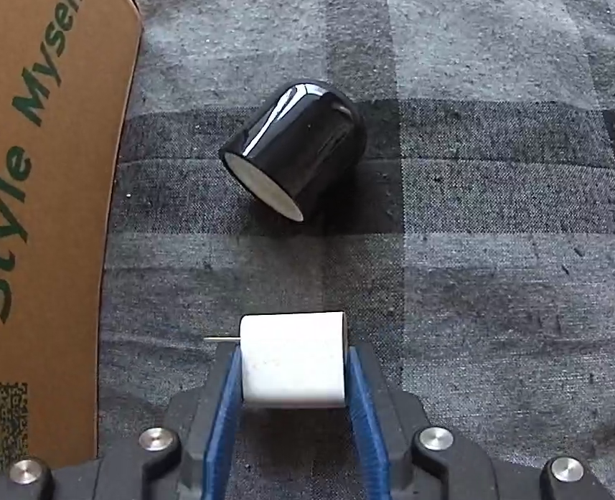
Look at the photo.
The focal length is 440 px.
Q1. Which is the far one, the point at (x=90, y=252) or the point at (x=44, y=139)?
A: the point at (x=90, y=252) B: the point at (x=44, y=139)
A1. A

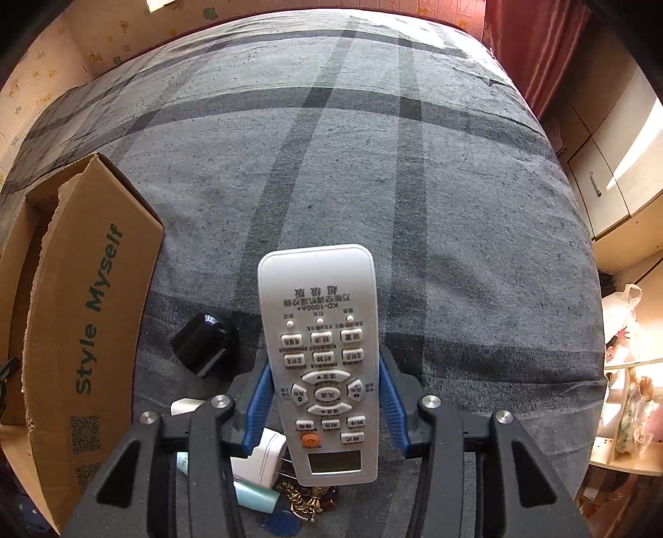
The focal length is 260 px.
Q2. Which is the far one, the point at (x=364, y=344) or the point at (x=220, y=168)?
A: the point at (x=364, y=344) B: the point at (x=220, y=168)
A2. B

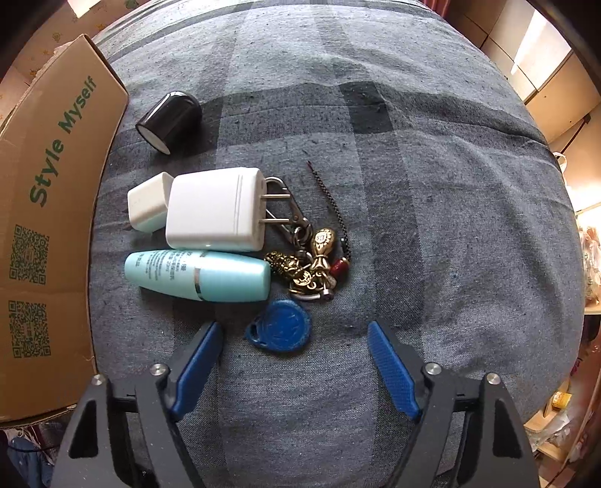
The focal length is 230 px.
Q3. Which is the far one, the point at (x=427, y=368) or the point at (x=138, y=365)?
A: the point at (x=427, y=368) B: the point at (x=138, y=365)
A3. B

